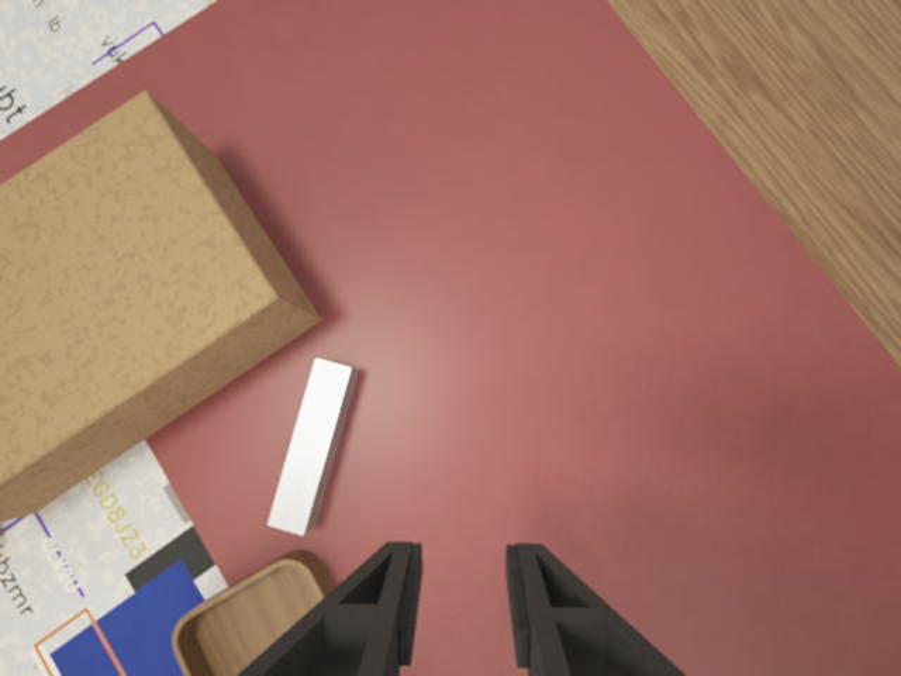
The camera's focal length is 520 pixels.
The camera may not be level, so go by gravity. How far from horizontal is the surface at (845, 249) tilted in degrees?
0
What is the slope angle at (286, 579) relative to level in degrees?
0
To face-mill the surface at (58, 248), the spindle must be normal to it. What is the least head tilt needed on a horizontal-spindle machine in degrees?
90
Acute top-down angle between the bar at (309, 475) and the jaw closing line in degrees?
76
